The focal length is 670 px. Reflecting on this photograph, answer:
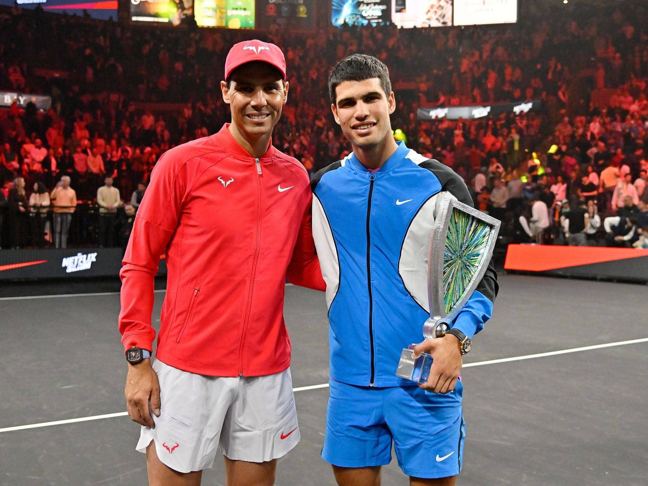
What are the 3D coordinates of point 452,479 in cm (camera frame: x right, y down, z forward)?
(47, 87, 246)

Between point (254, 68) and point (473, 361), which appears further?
point (473, 361)

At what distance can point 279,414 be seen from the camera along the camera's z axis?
8.36ft

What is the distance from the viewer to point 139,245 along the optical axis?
2.42m

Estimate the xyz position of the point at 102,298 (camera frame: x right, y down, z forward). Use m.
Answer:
(-3.83, 0.96, 11.53)

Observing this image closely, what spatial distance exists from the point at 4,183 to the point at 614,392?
1386cm

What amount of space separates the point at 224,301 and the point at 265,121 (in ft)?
2.27

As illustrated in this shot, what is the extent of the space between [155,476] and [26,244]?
12071 mm

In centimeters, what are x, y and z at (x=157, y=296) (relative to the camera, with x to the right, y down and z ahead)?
(-298, 96, 1193)

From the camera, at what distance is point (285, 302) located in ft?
36.0

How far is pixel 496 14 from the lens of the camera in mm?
25990

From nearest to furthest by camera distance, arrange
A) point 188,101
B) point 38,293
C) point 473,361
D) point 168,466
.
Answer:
point 168,466
point 473,361
point 38,293
point 188,101

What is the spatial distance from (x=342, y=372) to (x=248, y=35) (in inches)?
921

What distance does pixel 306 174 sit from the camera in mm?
2736

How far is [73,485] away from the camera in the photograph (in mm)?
3824

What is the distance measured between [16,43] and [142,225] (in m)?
19.9

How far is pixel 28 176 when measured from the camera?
51.0ft

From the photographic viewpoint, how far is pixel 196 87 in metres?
22.2

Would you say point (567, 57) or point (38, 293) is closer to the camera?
point (38, 293)

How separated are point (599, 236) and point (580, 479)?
42.5 ft

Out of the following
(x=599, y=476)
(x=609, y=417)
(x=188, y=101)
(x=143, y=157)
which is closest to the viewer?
(x=599, y=476)

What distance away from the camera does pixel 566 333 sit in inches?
339

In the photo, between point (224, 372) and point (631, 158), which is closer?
point (224, 372)
